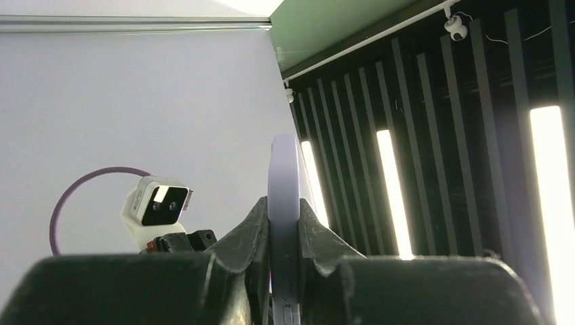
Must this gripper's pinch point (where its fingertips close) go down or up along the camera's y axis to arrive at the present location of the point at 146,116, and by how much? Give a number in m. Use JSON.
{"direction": "up", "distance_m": 0.148}

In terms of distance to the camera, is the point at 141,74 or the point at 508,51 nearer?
the point at 141,74

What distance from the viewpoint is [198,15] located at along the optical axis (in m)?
0.821

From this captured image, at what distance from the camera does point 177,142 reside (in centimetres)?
80.9

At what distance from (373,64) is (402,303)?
2.258 m

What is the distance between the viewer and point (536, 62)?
4.618ft

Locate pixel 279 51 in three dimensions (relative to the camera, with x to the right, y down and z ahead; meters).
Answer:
(-0.069, -0.800, 2.031)

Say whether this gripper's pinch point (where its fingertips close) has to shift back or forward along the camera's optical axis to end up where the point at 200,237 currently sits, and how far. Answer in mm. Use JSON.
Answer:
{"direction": "forward", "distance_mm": 127}

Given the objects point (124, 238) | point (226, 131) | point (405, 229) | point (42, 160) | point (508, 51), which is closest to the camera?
point (42, 160)

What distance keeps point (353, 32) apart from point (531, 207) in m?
1.431

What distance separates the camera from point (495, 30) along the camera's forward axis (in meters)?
1.499

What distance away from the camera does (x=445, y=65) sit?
1640 millimetres

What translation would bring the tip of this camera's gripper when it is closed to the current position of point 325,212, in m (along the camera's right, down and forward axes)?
(0.381, 0.462, 2.852)

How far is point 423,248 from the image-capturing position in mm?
2173

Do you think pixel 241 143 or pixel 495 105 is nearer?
pixel 241 143

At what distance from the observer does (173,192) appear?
28.6cm

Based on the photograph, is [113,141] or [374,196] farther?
[374,196]

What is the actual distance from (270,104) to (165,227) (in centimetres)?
73.0

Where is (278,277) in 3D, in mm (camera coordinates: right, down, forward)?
(-4, 41, 107)

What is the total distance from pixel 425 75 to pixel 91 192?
179.3 centimetres

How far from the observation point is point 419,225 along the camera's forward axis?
7.036ft

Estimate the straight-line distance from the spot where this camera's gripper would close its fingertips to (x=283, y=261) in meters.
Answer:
0.046

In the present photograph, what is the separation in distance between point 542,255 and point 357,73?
1609 millimetres

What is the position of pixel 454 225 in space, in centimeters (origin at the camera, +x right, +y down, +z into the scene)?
(107.4, 39.1, 187.6)

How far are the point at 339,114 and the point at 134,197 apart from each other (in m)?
2.266

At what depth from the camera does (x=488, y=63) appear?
59.68 inches

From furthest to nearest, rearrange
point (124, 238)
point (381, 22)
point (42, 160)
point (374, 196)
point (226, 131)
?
point (374, 196) > point (381, 22) > point (226, 131) > point (124, 238) > point (42, 160)
